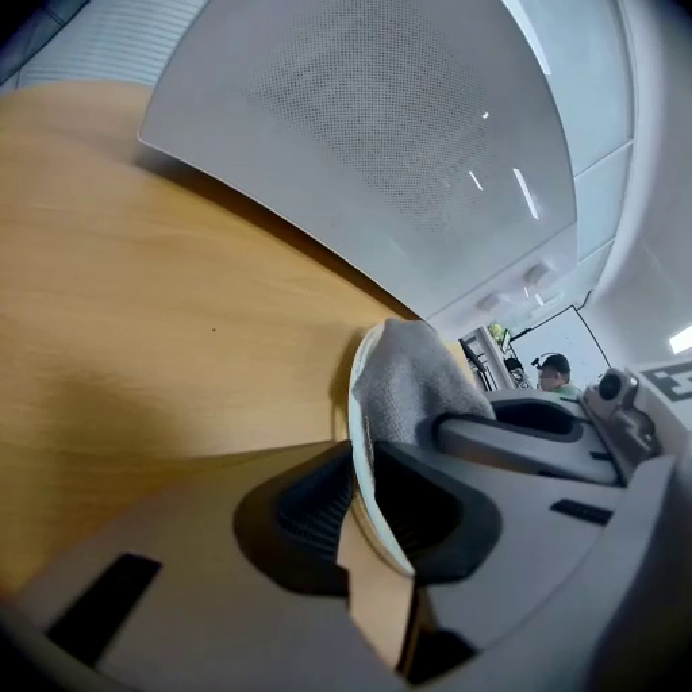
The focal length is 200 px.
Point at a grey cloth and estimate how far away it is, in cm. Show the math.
Pixel: (412, 380)
Opposite edges: (386, 323), (431, 423)
Apparent span = √((431 - 386)² + (423 - 323)²) = 110 px
Real span ≈ 7.6 cm
Distance from the camera = focal length · real span / apparent span = 200 · 7.6 / 110 = 13.8 cm
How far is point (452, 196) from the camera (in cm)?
14.1
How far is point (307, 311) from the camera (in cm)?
14.8
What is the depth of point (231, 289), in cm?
10.9
